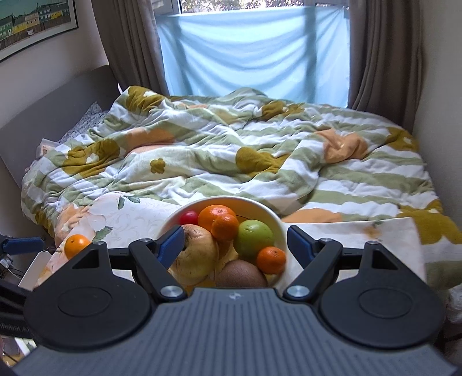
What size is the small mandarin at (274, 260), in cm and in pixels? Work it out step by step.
Real size ≈ 3.5 cm
Endpoints: (255, 260), (286, 260)
Apparent size = 286 - 255 = 31 px
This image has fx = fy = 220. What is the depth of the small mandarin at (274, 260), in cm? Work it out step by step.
Depth = focal length · real size / apparent size = 220 · 3.5 / 31 = 24.8 cm
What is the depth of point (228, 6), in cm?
104.3
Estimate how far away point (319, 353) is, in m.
0.033
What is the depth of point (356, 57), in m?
0.918
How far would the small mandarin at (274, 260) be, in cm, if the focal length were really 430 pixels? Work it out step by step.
Depth = focal length · real size / apparent size = 430 · 3.5 / 31 = 48.5 cm
